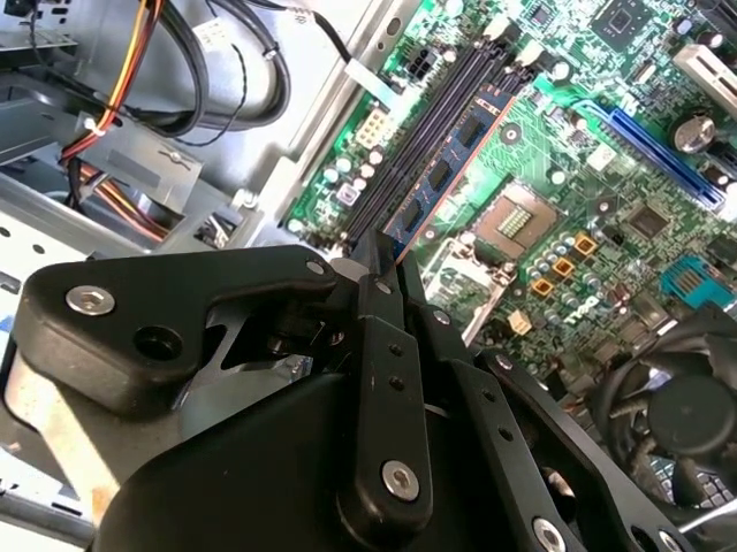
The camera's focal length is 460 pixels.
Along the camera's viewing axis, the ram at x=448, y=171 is 0.14m out.
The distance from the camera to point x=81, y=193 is 0.22m.
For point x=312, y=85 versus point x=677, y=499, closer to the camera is point x=677, y=499.
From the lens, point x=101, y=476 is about 0.06m away.
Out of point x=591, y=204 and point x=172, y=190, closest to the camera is point x=172, y=190.
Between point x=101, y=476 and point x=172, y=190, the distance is 0.20m.
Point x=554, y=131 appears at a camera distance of 0.25m.
